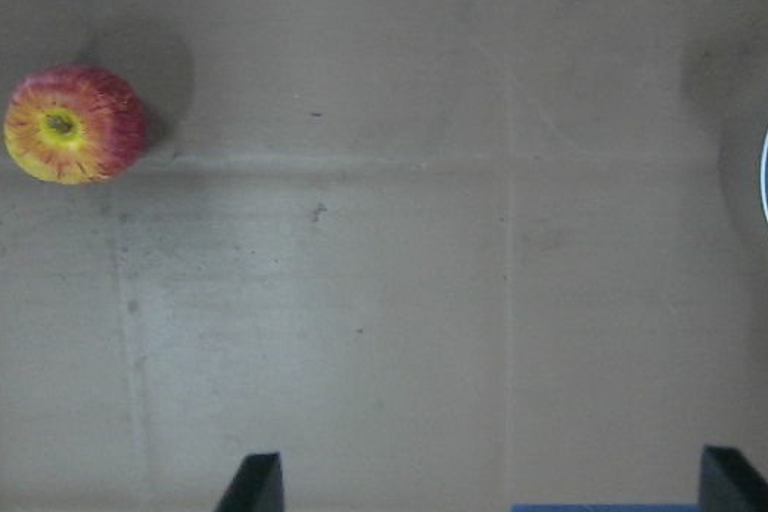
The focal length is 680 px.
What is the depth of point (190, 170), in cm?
43.4
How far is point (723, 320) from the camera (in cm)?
44.5
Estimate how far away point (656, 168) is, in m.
0.428
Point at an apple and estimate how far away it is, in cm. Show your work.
Position in the image: (74, 123)
Edge pixels: (74, 67), (74, 183)
Span in the image = 183 - 67 = 116 px
Actual span ≈ 6.4 cm
Distance from the camera = focal length * actual span / span in the image = 680 * 6.4 / 116 = 37.5 cm
